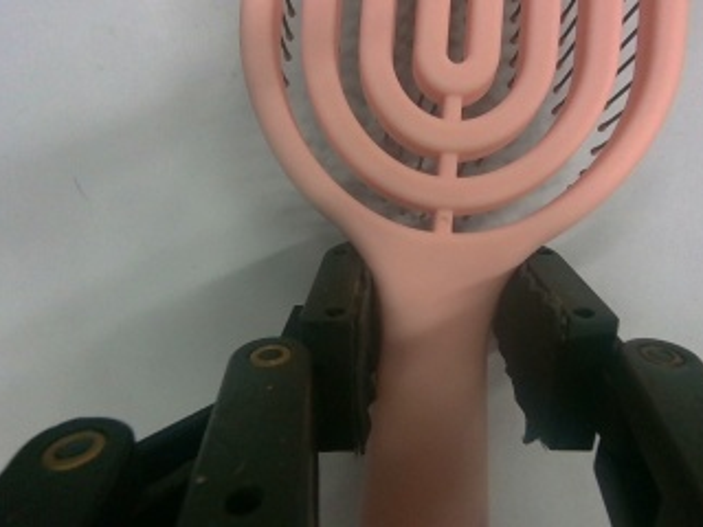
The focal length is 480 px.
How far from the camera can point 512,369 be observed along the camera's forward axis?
0.267ft

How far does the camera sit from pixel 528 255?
7.8 cm

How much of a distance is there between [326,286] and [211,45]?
7.6 centimetres

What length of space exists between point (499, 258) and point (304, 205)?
0.175ft

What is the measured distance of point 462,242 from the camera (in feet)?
0.252

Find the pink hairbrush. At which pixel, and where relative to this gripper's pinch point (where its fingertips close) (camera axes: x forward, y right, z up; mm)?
[455, 165], offset (-37, -3, 23)

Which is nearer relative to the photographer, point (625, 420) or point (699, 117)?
point (625, 420)

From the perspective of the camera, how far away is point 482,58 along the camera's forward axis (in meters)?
0.073

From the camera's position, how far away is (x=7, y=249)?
12.2 cm

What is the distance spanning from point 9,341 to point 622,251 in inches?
5.76

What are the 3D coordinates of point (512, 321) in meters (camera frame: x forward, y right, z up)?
(0.081, 0.028, -0.010)

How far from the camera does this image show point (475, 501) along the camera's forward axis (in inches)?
2.97

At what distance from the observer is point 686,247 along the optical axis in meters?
0.104

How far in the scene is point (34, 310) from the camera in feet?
0.394

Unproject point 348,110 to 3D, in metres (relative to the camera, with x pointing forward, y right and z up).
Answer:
(0.075, 0.000, 0.024)

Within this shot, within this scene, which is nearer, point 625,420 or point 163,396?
point 625,420

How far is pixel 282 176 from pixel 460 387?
65 mm
